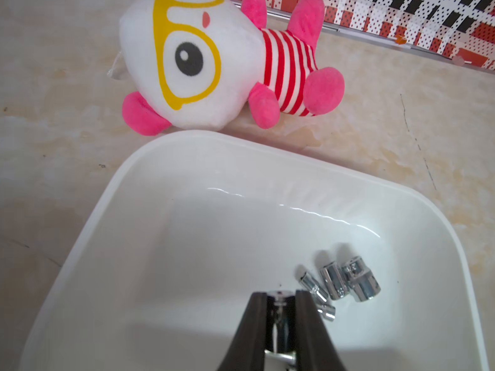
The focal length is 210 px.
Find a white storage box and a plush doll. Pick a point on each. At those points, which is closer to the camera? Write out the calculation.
White storage box: at (203, 136), depth ≈ 15.0 cm
Plush doll: at (222, 61), depth ≈ 17.2 cm
Depths: 15.0 < 17.2
Answer: white storage box
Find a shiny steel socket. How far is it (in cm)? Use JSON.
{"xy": [279, 320], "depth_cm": 7.9}
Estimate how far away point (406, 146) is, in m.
0.28
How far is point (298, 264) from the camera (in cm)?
19.1
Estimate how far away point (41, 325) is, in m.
0.10
